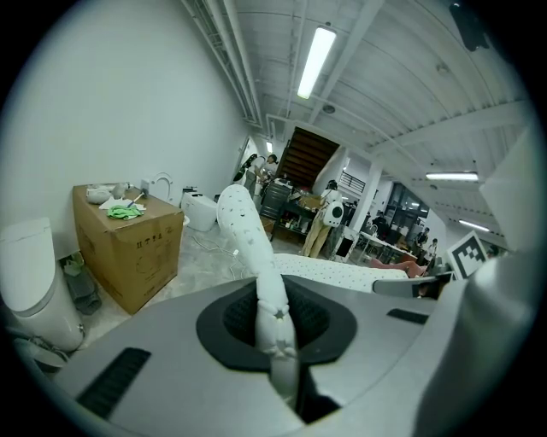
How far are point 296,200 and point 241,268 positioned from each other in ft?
6.26

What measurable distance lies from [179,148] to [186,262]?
1.42m

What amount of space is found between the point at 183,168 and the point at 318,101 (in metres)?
2.41

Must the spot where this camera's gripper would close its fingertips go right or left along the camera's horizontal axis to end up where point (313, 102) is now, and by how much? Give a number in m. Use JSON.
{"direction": "right", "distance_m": 0.762}

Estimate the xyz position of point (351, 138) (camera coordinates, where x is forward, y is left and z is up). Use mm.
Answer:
(2534, -1901, 1791)

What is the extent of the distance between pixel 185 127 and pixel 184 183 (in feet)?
2.69

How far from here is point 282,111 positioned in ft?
8.14

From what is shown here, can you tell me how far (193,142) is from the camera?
1.57 m

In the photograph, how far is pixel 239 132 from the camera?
291.5cm

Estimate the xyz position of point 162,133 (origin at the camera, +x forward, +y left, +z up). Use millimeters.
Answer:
(1013, 1188, 874)

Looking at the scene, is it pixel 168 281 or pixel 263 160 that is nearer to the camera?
pixel 168 281

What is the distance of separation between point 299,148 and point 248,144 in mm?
1644

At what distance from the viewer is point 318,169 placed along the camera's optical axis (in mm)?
3844

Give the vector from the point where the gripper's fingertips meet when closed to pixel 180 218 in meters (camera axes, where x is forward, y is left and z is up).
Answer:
(0.718, 0.673, 0.020)

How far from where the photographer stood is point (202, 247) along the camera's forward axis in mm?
1529

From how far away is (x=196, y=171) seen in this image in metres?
1.94

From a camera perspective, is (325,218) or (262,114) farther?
(262,114)

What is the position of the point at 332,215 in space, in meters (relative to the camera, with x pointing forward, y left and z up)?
(1.861, -0.916, -0.030)

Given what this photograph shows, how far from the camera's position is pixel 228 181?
3.52 m

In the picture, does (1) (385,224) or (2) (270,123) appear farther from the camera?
(1) (385,224)

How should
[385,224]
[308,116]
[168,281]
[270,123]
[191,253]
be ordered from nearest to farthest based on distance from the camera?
1. [168,281]
2. [191,253]
3. [308,116]
4. [270,123]
5. [385,224]

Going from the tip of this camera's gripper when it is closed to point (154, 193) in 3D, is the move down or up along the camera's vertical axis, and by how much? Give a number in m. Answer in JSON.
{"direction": "up", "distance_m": 0.259}

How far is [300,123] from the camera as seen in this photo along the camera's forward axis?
244.0 centimetres

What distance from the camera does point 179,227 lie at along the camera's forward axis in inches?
32.79

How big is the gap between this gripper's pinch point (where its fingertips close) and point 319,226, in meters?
2.17

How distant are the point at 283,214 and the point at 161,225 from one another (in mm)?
2606

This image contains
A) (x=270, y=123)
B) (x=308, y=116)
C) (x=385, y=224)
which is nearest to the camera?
(x=308, y=116)
